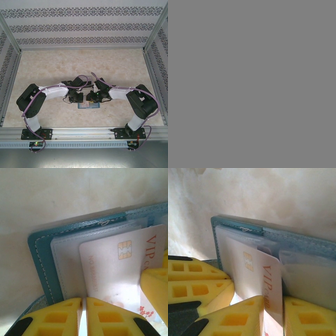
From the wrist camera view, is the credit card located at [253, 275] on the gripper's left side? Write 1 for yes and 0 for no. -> 1
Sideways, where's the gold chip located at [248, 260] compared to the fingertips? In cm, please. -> Left: 1.6 cm
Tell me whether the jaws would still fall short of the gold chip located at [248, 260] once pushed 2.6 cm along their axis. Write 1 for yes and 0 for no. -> 0
